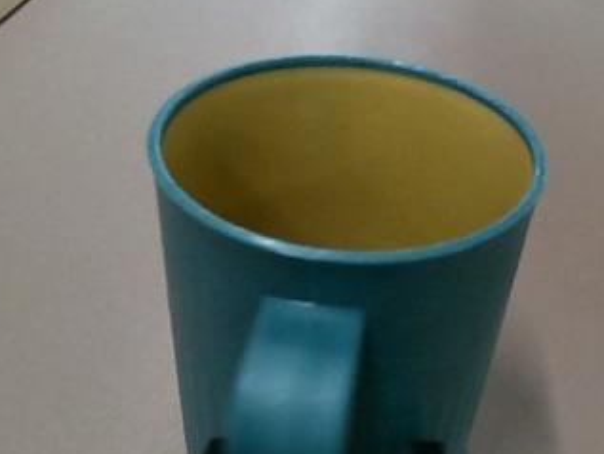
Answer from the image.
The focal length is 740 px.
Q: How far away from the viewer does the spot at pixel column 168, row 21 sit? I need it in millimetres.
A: 437 mm
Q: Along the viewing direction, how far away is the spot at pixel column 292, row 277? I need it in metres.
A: 0.124 m
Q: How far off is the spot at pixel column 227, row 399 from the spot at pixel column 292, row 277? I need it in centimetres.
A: 3.8 cm
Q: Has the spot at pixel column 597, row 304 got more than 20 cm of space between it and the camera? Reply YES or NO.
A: YES
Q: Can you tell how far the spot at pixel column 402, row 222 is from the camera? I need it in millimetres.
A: 186 mm
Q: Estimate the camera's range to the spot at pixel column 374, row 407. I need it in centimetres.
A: 14.0 cm
